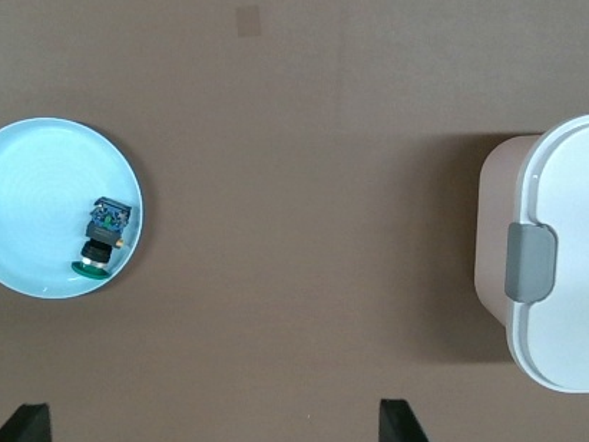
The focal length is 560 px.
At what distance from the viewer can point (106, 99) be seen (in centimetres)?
54.4

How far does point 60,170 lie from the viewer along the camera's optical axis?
1.803 feet

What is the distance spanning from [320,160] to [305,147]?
0.02 m

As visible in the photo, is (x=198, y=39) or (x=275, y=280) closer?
(x=198, y=39)

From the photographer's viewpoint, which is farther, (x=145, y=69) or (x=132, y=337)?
(x=132, y=337)

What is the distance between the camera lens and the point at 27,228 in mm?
557

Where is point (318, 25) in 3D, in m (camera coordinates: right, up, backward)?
(0.024, 0.197, -0.553)

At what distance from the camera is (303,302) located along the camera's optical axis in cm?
60.8

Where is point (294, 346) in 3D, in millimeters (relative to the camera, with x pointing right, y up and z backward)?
(-1, -137, -617)

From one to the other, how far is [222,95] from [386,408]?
1.497ft

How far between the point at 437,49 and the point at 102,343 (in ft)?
1.54

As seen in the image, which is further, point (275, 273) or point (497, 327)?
point (497, 327)

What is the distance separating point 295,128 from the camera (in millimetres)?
571

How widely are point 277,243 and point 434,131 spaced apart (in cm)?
20.2

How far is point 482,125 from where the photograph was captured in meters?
0.59

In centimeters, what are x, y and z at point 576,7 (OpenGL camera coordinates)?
(28.9, 21.9, -57.9)

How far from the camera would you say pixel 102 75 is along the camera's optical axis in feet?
1.77

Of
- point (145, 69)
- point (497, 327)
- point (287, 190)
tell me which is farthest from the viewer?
point (497, 327)

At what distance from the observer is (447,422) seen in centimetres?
65.5

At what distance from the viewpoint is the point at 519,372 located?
652 mm

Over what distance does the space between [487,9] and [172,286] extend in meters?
0.43

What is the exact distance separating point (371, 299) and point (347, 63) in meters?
0.25

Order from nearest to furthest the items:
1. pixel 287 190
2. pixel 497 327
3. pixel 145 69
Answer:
pixel 145 69
pixel 287 190
pixel 497 327
